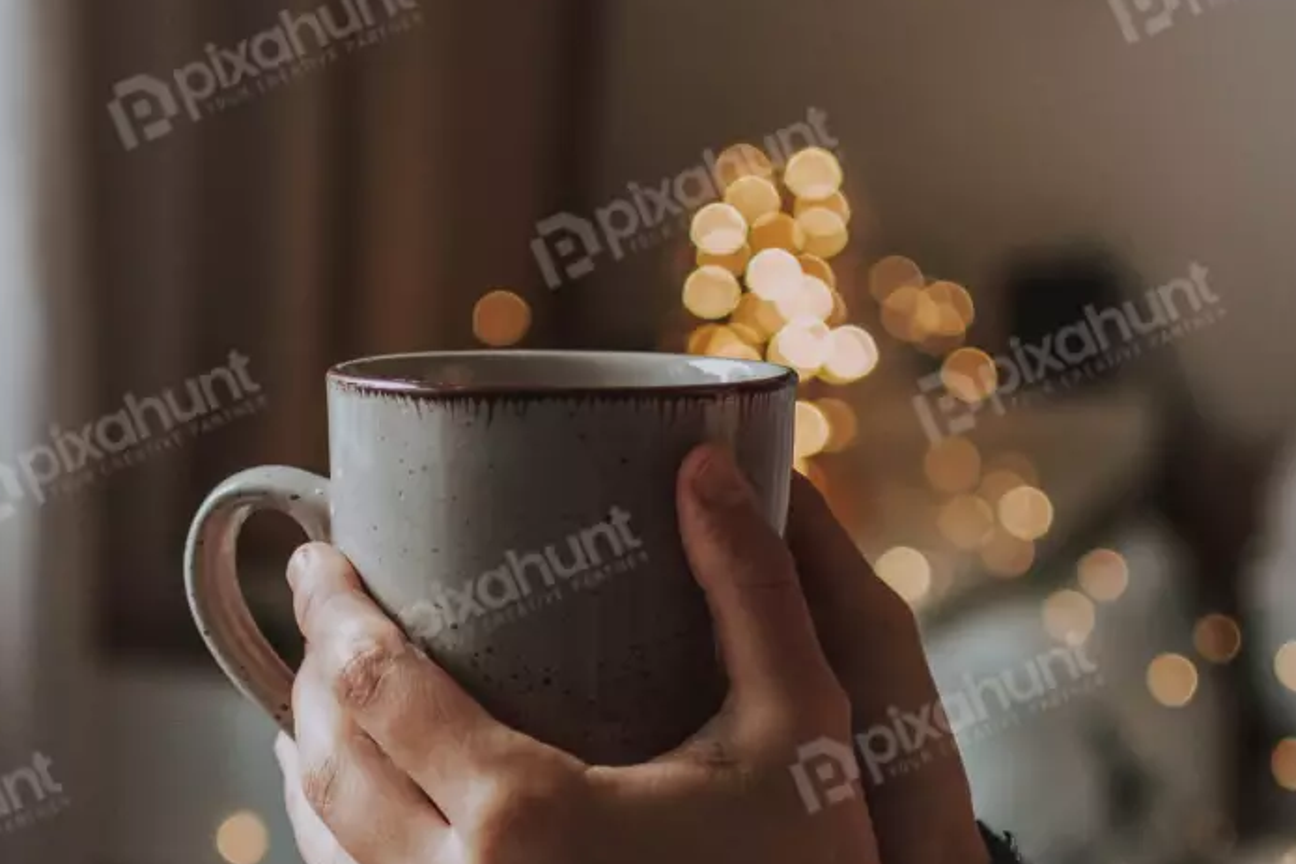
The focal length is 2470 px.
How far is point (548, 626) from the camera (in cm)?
47.9
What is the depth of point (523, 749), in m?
0.471
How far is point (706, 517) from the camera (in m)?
0.476
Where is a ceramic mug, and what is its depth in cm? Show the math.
Position in the image: (520, 532)
Endpoints: (185, 551), (785, 514)
Size in pixels = √((785 − 185)² + (551 − 514)²) = 601 px
Real size ≈ 11.7 cm
Depth = focal length × real size ÷ size in pixels = 2470 × 11.7 ÷ 601 = 48.1 cm
